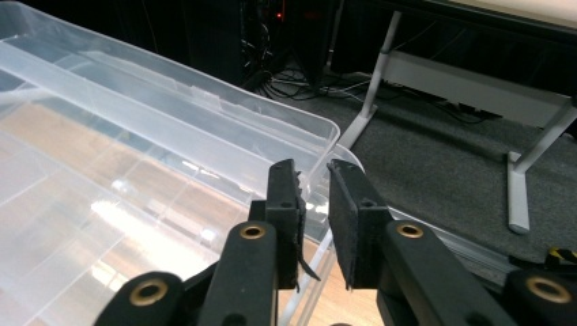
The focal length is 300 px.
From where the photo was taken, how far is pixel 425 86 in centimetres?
134.4

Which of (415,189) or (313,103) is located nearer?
(415,189)

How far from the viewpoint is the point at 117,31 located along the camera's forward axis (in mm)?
1085

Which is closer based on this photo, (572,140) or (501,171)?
(501,171)

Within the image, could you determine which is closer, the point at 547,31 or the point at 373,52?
the point at 547,31

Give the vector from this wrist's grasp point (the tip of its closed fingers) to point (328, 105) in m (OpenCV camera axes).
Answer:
(0.217, -0.327, 1.535)

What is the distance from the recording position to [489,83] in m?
1.214

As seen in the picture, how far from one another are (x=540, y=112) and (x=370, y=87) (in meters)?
0.691

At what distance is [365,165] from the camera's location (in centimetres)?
134.3

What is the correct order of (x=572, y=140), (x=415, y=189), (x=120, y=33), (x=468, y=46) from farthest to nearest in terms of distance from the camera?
(x=572, y=140)
(x=468, y=46)
(x=415, y=189)
(x=120, y=33)

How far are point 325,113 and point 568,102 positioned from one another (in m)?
0.985

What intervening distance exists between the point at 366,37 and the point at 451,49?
0.453 m

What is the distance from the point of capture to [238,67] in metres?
1.453

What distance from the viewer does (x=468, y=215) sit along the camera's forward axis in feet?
3.883

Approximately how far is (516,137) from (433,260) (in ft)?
6.287

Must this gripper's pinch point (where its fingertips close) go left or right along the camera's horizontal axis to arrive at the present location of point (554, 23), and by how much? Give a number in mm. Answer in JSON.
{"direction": "right", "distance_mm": 578}

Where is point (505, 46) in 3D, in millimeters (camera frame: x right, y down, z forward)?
(1000, -534, 1349)

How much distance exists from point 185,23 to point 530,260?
1667mm

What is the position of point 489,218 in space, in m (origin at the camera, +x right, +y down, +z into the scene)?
(0.811, 0.223, 1.183)

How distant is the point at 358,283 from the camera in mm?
82

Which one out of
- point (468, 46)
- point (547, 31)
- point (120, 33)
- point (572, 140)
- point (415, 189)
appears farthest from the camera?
point (572, 140)

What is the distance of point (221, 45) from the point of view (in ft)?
4.518

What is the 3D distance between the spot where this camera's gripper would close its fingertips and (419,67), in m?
1.387

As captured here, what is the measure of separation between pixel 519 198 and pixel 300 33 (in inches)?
53.11

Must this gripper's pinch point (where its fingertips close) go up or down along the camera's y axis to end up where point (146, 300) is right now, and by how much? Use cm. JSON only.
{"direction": "down", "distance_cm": 1.9}

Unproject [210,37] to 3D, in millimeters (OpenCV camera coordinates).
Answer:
(-357, -577, 1353)

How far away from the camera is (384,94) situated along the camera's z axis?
176.8cm
